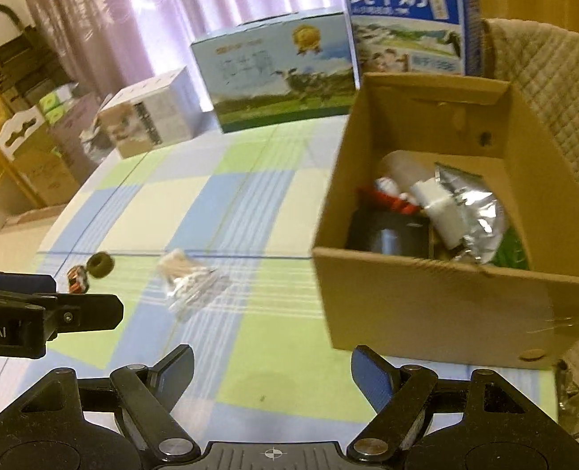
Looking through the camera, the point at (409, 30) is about 45 centimeters away.
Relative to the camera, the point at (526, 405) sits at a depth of 6 centimeters.
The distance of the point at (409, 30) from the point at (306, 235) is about 39 centimeters.
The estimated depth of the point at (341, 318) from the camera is 24 centimeters.
